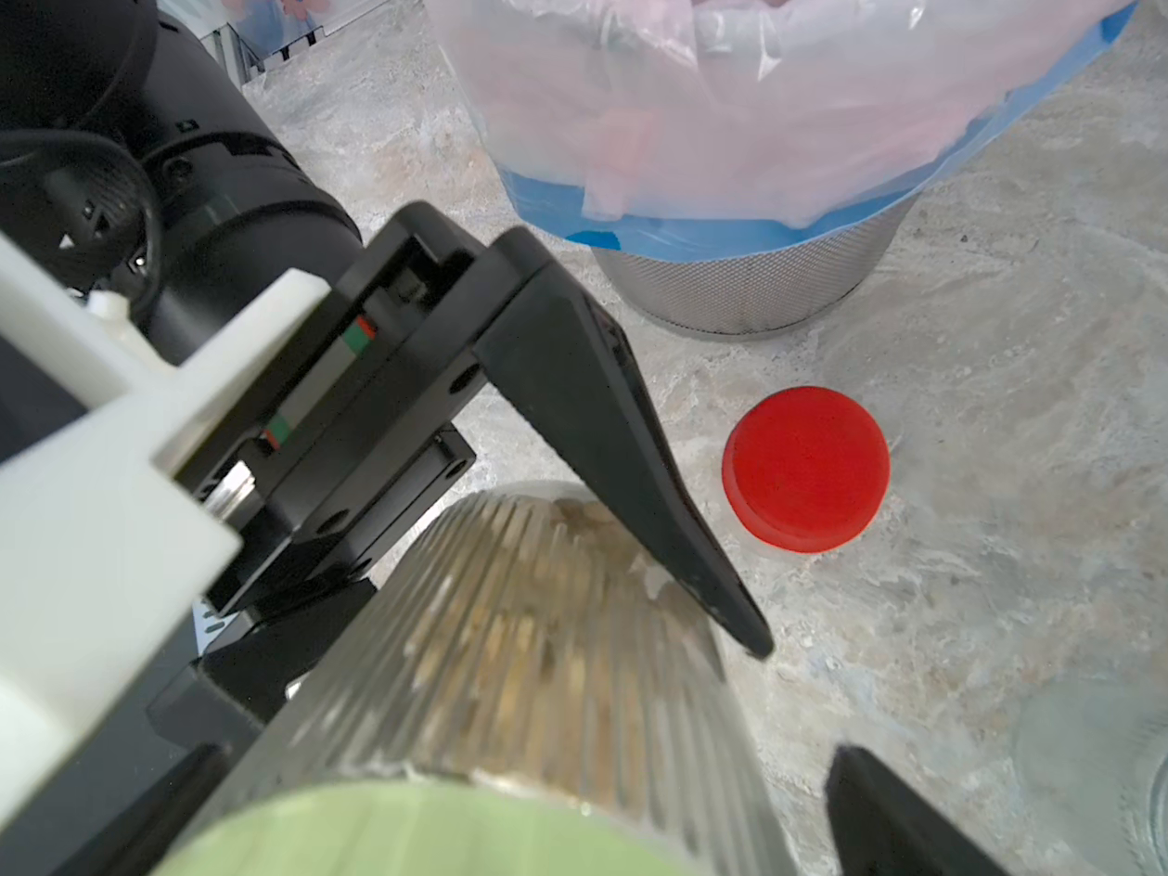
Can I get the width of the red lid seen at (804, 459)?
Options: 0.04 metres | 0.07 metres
0.07 metres
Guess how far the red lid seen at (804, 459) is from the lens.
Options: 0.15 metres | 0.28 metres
0.28 metres
